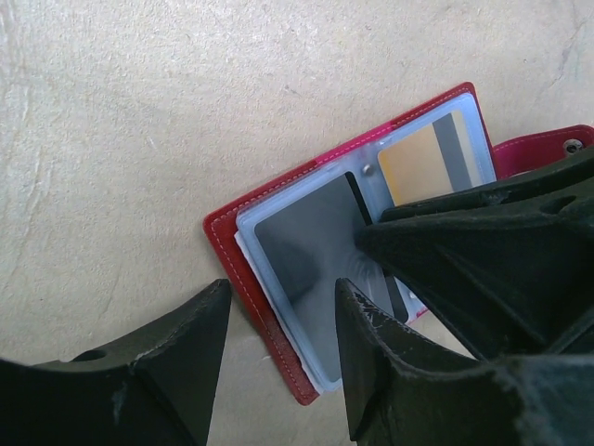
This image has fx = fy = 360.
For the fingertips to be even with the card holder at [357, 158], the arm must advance 5.1 cm.
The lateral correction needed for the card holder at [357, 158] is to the right.
